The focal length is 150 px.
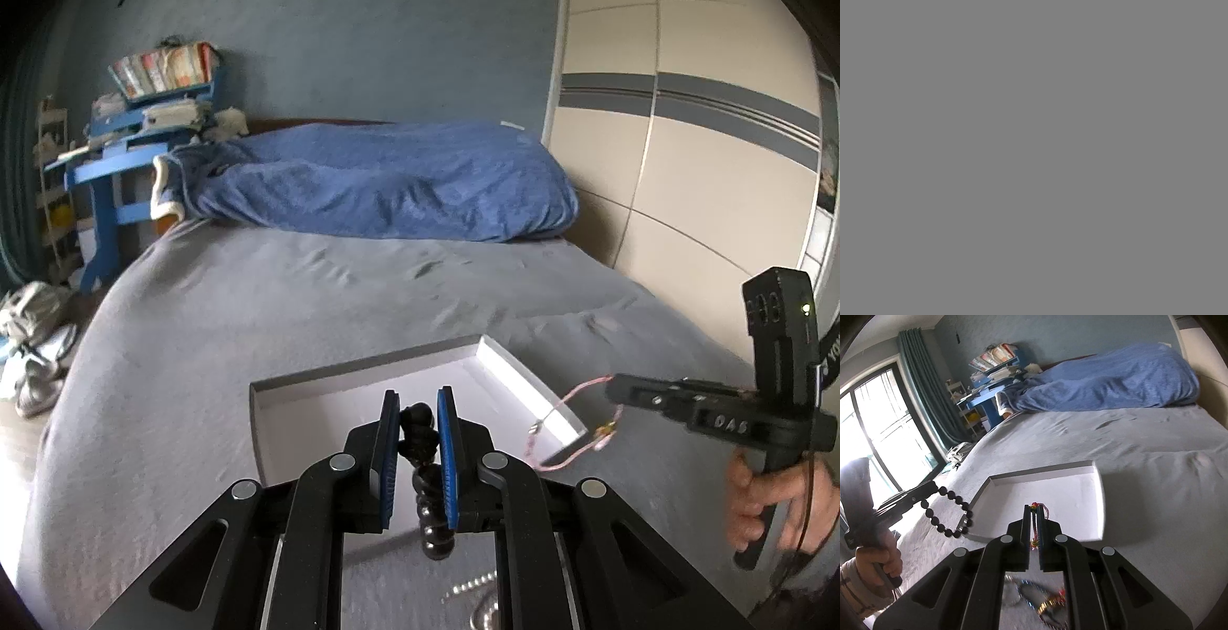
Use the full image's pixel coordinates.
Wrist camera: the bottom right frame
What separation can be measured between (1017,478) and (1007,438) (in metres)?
0.408

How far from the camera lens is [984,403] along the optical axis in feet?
5.835

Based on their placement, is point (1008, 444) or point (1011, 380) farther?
point (1011, 380)

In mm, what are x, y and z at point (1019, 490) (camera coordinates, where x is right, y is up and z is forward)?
(-33, -40, 379)

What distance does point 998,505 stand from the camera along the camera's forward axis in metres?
0.362

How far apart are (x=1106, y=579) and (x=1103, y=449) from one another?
0.402 m

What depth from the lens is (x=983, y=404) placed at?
5.758 ft

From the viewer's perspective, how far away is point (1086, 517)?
246 millimetres

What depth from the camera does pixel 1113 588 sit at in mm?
41

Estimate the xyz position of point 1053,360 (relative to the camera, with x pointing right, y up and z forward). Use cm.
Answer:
(23.7, 125.6, 127.8)

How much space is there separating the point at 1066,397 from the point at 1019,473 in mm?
679

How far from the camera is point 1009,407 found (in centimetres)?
98.6

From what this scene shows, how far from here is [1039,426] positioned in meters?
0.716

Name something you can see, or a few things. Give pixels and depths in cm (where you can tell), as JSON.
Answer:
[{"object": "pink cord bracelet", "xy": [1033, 543]}, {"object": "shallow white box", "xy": [1101, 499], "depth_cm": 23.1}]

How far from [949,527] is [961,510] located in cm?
6.5

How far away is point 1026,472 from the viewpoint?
37.7 centimetres

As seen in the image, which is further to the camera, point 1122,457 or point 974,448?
point 974,448

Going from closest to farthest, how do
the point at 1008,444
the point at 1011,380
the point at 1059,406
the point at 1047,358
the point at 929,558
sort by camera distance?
1. the point at 929,558
2. the point at 1008,444
3. the point at 1059,406
4. the point at 1011,380
5. the point at 1047,358
